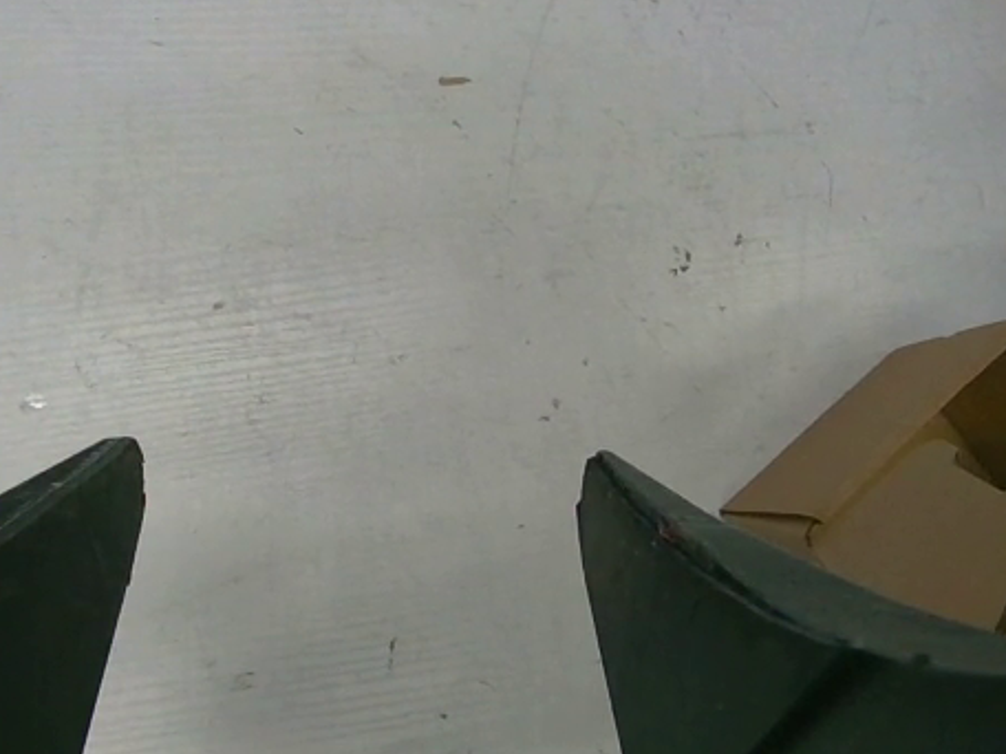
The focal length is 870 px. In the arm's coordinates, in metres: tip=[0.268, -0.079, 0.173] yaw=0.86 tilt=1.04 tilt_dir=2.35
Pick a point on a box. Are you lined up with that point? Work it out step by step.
Box: pixel (912, 490)
Going straight down, the gripper lands at: (312, 479)
Error right in the image ≈ 0.190 m
Error up in the image ≈ -0.001 m
Image right, in the arm's axes = (cos(yaw), sin(yaw)) = (cos(0.86), sin(0.86)) = (0.652, 0.758)
Image up, in the arm's axes = (-sin(yaw), cos(yaw)) = (-0.758, 0.652)
Move = error right × image right + error up × image up = 0.190 × (0.652, 0.758) + (-0.001) × (-0.758, 0.652) = (0.125, 0.143) m
Target = tip + move = (0.268, -0.079) + (0.125, 0.143) = (0.393, 0.064) m
Length of the move = √(0.125² + 0.143²) = 0.190 m
Lined up (within 0.02 m)? 0.190 ≥ 0.02, so no
